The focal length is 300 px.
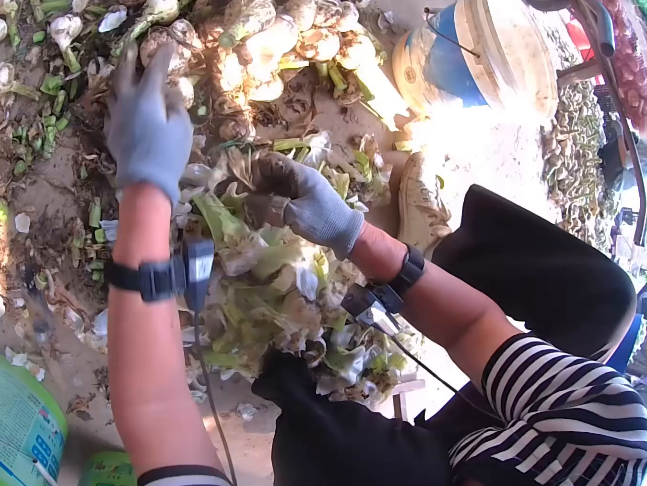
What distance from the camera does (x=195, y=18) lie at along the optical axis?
28.6 cm

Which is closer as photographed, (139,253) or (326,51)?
(139,253)

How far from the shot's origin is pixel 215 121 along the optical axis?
36.6cm

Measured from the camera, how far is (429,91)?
0.453 meters

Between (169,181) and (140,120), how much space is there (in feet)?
0.196

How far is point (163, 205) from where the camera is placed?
217mm

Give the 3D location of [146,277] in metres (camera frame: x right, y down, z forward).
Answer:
(-0.141, 0.031, 0.206)

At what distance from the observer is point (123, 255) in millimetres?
200

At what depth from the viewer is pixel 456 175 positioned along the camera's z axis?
0.618 m

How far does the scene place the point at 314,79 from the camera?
0.443 meters

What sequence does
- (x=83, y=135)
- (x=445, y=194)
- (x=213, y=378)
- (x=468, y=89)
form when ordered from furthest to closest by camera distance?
(x=445, y=194)
(x=213, y=378)
(x=468, y=89)
(x=83, y=135)

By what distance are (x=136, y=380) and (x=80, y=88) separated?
0.404m

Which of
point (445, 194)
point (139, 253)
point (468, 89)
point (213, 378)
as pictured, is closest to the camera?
point (139, 253)

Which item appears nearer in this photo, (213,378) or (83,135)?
(83,135)

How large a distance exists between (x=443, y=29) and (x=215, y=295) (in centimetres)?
53.8

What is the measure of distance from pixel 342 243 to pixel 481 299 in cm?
17.1

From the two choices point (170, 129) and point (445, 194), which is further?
point (445, 194)

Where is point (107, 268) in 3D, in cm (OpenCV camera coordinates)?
(-18.8, 2.7, 20.8)

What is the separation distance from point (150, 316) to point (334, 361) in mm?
313

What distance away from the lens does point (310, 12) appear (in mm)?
318

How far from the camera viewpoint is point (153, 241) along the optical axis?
8.28 inches

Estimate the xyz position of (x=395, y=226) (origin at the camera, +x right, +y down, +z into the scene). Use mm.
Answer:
(139, -31, 554)

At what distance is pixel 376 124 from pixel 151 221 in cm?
43.1
